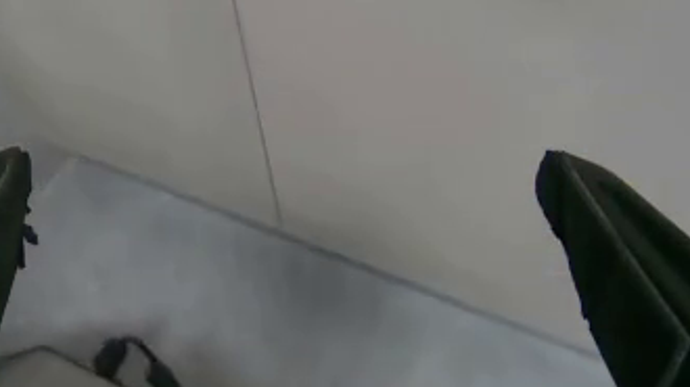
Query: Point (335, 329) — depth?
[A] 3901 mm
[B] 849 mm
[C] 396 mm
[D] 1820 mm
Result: [B]
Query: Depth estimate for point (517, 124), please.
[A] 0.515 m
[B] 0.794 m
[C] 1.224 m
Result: [A]
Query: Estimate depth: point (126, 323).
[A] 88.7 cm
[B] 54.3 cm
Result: [A]
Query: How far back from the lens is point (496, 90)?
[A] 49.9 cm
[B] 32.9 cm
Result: [A]
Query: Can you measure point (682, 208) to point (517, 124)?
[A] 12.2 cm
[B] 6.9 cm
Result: [A]
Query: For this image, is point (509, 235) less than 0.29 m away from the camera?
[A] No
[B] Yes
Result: [A]
